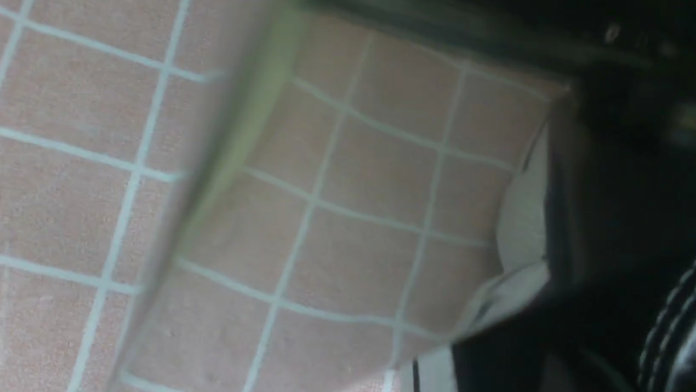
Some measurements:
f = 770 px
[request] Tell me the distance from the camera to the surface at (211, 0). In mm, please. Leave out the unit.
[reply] 279
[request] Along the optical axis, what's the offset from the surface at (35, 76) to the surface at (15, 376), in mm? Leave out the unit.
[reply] -34
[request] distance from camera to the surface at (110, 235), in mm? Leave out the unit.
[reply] 233
